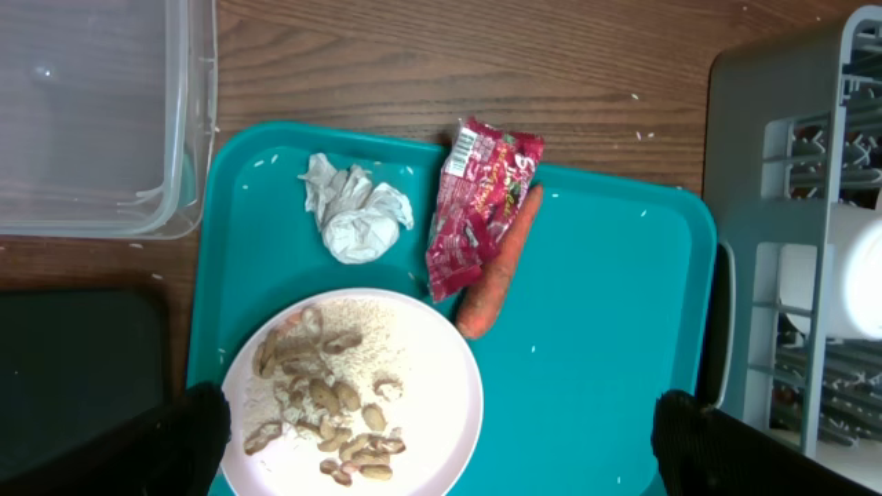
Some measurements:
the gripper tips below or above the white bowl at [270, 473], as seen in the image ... Above.
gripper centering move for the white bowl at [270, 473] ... Left 121 millimetres, down 210 millimetres.
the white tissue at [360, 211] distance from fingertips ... 217 millimetres.
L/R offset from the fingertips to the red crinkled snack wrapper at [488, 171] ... Right 34 millimetres.
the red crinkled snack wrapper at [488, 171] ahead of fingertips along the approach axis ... 240 millimetres.
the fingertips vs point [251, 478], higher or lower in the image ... Higher.
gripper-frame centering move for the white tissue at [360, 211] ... Left 54 millimetres, down 36 millimetres.
